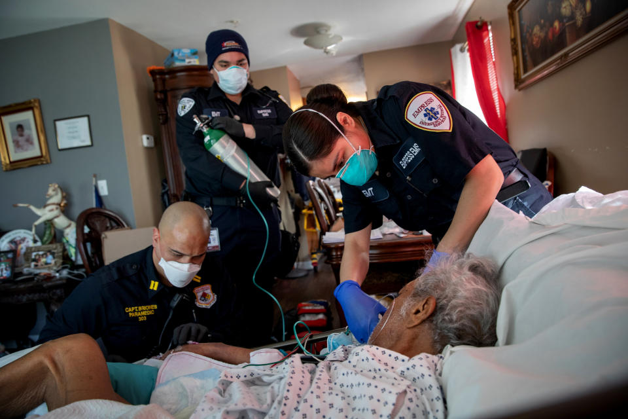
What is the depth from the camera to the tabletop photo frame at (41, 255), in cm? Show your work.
Edge pixels: (24, 256), (63, 256)
Real size parallel to the image plane ≈ 29.2 cm
Apparent size = 63 − 24 = 39 px
Focal length ≈ 360 px
Depth = focal length × real size / apparent size = 360 × 29.2 / 39 = 269.5 cm
